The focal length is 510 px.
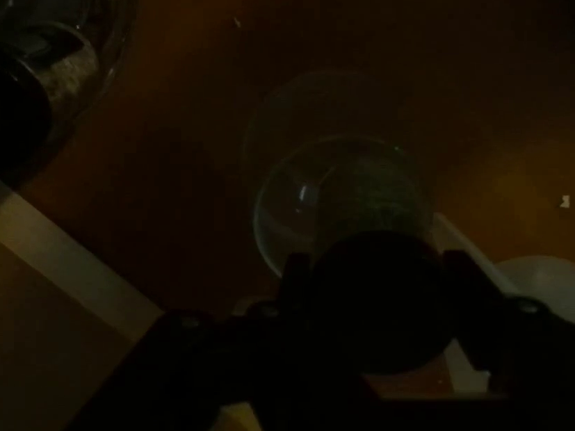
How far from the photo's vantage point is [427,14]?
0.270m

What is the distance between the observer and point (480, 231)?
1.054 ft

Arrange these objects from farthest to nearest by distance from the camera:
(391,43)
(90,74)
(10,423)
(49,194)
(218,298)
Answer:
(218,298), (49,194), (391,43), (90,74), (10,423)

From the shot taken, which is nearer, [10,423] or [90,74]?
[10,423]

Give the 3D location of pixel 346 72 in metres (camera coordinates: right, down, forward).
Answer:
(0.032, -0.078, 0.280)

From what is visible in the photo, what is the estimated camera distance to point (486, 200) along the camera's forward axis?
312mm

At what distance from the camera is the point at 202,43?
0.276 metres

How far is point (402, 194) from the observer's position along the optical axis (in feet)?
0.545

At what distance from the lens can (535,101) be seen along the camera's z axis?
28.8 centimetres

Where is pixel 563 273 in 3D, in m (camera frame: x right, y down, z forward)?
(0.168, 0.035, 0.312)

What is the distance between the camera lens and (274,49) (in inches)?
10.90

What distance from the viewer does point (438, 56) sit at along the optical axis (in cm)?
27.8

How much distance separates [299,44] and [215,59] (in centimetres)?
4.7

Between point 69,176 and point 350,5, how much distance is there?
0.621 feet

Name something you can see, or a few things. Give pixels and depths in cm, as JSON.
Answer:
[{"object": "spice bottle", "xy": [377, 248], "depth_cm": 14.0}]

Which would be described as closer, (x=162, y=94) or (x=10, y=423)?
(x=10, y=423)

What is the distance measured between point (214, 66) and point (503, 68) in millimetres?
158

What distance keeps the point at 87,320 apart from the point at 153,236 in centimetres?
6.4
